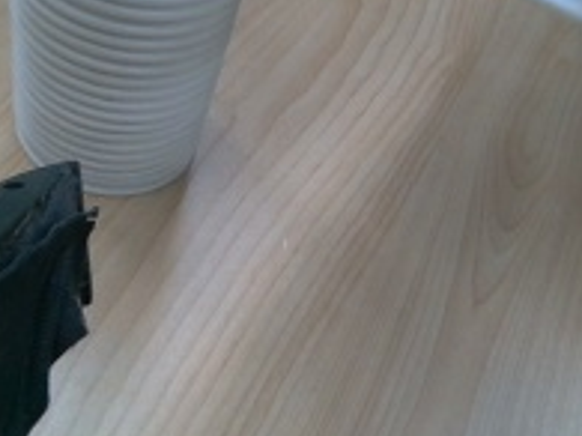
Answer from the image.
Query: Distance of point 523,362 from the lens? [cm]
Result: 25.8 centimeters
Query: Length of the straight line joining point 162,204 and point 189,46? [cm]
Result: 7.5 centimeters
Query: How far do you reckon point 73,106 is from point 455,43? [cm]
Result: 23.8 centimeters
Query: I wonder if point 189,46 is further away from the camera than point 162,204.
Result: Nope
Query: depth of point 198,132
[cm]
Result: 24.6 centimeters
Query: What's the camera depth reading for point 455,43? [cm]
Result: 36.7 centimeters
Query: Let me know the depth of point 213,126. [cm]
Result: 27.9 centimeters
